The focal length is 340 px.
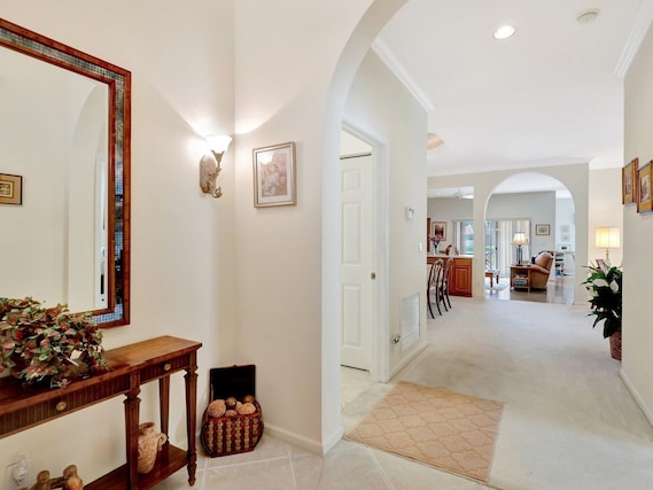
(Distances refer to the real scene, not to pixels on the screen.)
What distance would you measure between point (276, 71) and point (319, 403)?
203 cm

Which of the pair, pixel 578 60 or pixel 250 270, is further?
pixel 578 60

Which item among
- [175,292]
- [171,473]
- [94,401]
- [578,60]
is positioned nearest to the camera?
[94,401]

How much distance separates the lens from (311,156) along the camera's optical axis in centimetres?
201

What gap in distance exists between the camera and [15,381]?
1301 mm

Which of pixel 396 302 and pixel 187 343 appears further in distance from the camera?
pixel 396 302

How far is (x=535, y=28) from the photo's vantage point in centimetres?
259

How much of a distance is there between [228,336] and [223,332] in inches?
2.2

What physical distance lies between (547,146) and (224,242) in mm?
5925

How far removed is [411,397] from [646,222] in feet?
6.99

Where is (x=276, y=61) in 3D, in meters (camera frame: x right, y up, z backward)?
(-0.31, 1.15, -2.16)

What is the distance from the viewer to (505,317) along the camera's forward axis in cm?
547

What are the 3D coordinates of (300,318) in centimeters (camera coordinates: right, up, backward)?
(-16, -44, -207)

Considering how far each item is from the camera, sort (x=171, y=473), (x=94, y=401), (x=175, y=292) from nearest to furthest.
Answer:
1. (x=94, y=401)
2. (x=171, y=473)
3. (x=175, y=292)

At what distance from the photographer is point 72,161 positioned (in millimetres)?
1569

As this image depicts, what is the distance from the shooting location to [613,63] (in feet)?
10.1

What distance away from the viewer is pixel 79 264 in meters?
1.59

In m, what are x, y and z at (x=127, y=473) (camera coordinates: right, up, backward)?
(-0.87, -1.01, -1.54)

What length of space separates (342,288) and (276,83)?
192 centimetres

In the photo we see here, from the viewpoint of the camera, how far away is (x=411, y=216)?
3532 mm

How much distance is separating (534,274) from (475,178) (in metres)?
3.25

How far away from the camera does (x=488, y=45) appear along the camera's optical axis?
2.84 m

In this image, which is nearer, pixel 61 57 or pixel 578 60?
pixel 61 57
